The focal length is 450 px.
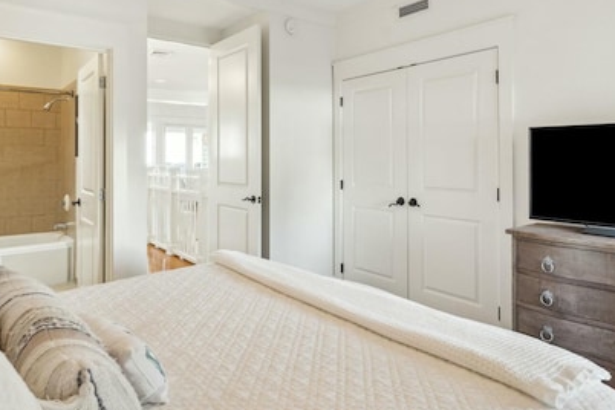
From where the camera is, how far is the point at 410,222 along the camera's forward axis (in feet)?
11.5

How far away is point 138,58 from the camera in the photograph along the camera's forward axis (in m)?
2.92

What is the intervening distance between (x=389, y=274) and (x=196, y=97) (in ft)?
19.6

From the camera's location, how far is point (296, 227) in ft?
12.6

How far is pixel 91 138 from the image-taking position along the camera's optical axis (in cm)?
308

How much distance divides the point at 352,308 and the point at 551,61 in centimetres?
208

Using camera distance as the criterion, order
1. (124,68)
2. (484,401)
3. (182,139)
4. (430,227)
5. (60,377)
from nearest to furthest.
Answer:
(60,377) → (484,401) → (124,68) → (430,227) → (182,139)

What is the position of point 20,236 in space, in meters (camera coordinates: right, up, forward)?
(-2.76, -0.29, 4.26)

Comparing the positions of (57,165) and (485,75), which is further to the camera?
(57,165)

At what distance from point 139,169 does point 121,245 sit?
0.52m

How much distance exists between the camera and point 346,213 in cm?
402

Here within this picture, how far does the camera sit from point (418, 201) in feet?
11.3

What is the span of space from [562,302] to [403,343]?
1.31 m

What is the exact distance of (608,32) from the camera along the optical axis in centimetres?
240

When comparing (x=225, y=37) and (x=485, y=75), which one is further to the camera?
(x=225, y=37)

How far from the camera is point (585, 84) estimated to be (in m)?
2.51

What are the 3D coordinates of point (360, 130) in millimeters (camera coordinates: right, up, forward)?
(449, 649, 3819)

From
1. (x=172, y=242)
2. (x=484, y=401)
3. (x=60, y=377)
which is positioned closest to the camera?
(x=60, y=377)

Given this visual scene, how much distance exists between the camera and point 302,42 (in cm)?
379

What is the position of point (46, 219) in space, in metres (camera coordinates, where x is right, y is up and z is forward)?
(-2.62, -0.13, 4.43)

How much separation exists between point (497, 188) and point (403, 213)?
2.60ft

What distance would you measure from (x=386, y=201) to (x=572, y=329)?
5.49 feet

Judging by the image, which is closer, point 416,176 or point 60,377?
point 60,377
